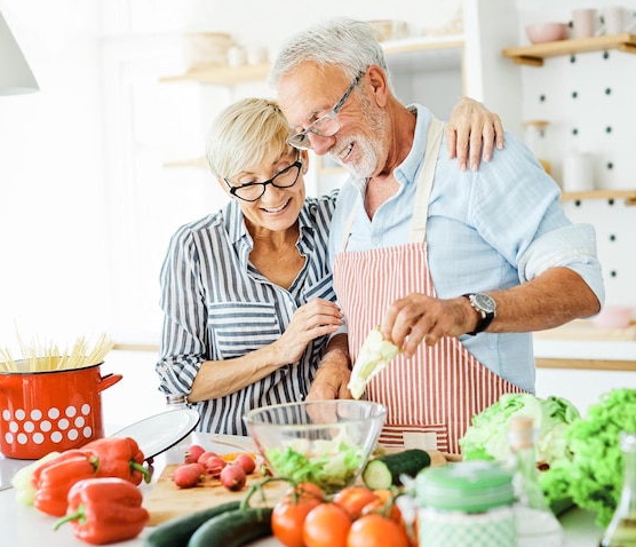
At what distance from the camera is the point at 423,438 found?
7.03 ft

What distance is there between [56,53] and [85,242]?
1035 millimetres

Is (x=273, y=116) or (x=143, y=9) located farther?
(x=143, y=9)

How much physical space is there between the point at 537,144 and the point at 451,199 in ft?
7.89

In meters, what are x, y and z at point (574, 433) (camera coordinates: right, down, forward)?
(0.36, 0.22, 1.36)

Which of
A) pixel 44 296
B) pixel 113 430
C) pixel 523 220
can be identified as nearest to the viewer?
pixel 523 220

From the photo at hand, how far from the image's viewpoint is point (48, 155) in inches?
207

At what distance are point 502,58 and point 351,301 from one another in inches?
93.2

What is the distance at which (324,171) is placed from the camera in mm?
4626

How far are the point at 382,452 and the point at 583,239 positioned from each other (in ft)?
2.00

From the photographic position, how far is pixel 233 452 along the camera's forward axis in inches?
77.7

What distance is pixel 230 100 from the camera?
212 inches

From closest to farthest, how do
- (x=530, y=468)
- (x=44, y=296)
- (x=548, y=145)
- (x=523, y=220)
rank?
(x=530, y=468) < (x=523, y=220) < (x=548, y=145) < (x=44, y=296)

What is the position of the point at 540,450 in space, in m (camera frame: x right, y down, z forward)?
(0.35, 0.28, 1.53)

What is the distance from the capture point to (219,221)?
2.43 m

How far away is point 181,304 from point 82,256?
3.24 meters

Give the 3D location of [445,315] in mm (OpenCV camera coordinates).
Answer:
(226, 74, 1730)

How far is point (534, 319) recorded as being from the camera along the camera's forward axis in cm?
188

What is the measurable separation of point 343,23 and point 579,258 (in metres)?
0.74

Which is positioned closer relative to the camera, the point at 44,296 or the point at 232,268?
the point at 232,268

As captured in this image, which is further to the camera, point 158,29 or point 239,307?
point 158,29

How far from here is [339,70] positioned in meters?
2.16

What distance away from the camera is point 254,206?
7.55ft
